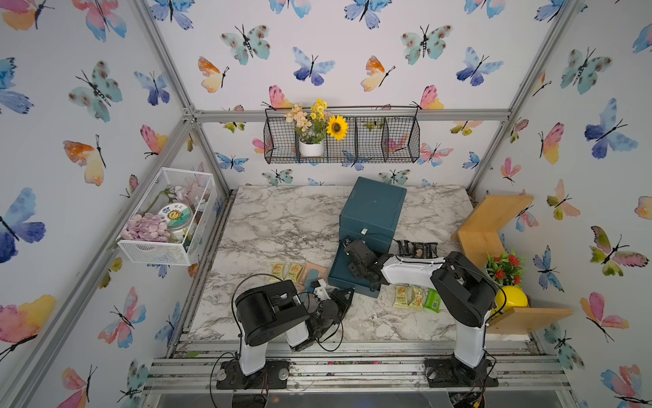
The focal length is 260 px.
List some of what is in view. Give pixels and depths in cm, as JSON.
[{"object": "teal handled brush", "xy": [312, 276], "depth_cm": 94.4}, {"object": "red flower green plant", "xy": [506, 269], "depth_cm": 76.2}, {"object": "white pot yellow flowers", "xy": [312, 125], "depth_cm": 87.6}, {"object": "dark teal drawer cabinet", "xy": [373, 211], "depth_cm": 85.8}, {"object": "pink wooden brush tray", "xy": [303, 278], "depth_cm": 94.3}, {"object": "yellow toy on shelf", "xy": [514, 295], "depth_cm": 72.2}]
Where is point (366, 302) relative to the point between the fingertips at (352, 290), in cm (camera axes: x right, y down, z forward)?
4.9, 4.5, 0.6
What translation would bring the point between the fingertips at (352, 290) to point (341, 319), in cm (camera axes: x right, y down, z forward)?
-4.2, 7.4, -6.6
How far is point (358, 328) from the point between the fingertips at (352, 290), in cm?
12.3
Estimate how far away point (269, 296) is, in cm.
51.7
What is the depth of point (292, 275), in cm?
93.7
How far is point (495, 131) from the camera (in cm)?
102.0
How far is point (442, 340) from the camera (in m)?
0.823
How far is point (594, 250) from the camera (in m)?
0.658
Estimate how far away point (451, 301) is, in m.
0.509
